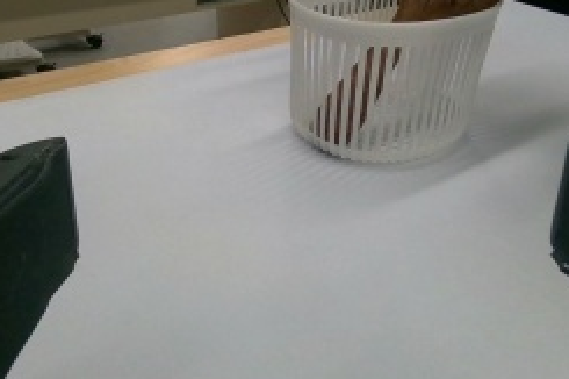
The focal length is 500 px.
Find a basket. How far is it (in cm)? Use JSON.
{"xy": [386, 75], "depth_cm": 28.4}
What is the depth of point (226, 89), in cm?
41.2
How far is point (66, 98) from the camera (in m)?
0.39
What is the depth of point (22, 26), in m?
1.34
